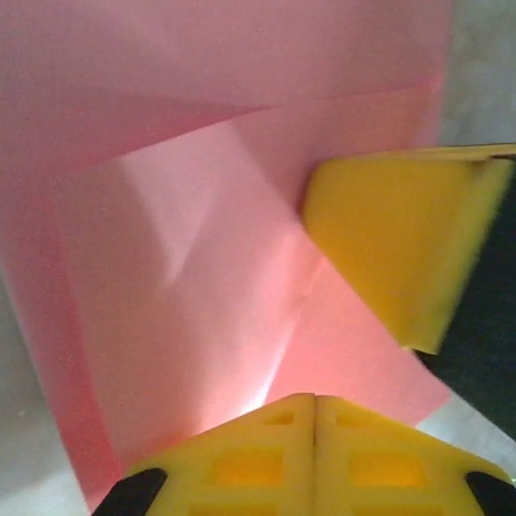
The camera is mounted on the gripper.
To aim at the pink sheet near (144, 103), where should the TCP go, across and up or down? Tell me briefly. Jog 2.6 cm to the left and 5.9 cm up.
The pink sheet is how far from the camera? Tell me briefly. The depth is 7.2 cm.
